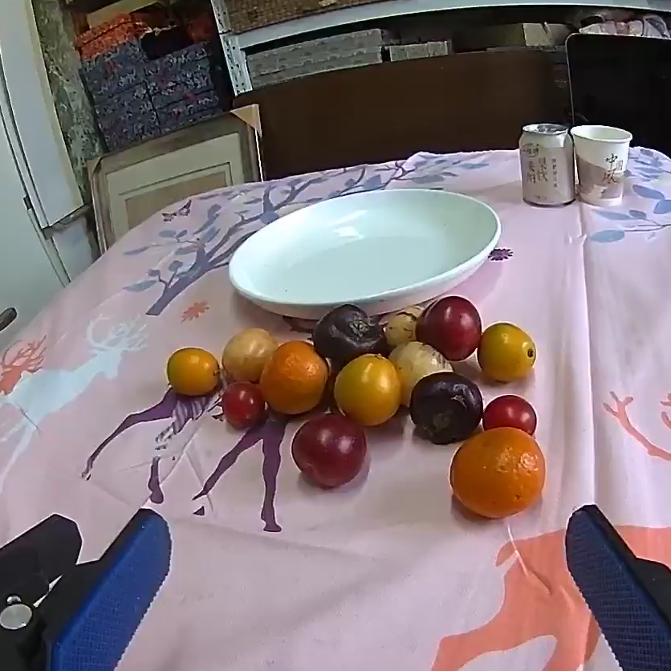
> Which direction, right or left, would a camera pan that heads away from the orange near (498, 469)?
Left
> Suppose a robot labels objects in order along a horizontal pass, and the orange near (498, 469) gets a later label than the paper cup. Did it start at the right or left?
Right
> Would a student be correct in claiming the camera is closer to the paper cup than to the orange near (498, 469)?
No
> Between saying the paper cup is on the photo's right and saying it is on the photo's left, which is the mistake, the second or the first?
The second
